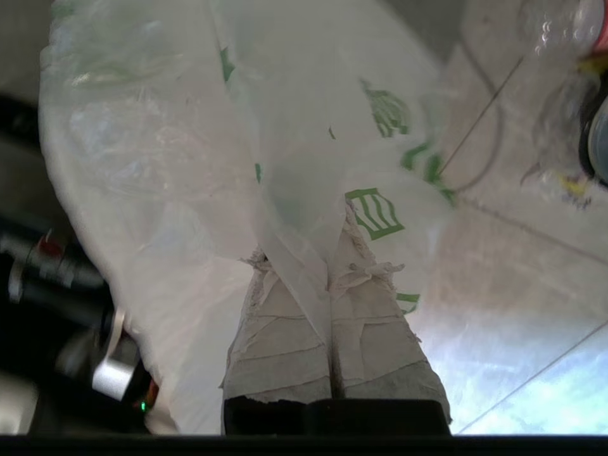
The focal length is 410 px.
Please tell me the depth of the point at (529, 47) as seen from the camera. (in inches) -> 19.7 in
Estimate the distance that separates the point at (529, 47) and the point at (461, 146). (in inches) -> 5.3 in
Relative to the point at (551, 27), how far back does the point at (461, 146) sit? (in inches) -> 3.2 in
